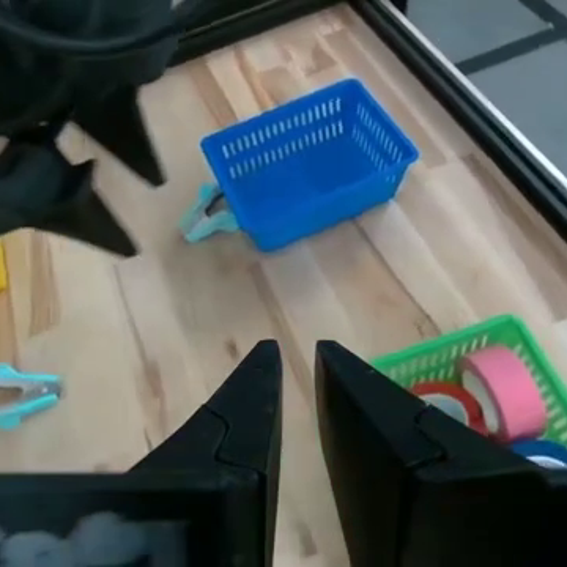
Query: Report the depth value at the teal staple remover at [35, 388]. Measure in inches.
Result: 16.2 inches
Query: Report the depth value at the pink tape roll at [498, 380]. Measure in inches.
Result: 11.9 inches
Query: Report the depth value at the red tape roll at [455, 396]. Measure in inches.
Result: 12.8 inches
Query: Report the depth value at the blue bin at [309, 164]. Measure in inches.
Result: 19.4 inches
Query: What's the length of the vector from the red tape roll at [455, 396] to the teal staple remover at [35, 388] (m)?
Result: 0.318 meters
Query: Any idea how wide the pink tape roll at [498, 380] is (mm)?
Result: 33 millimeters
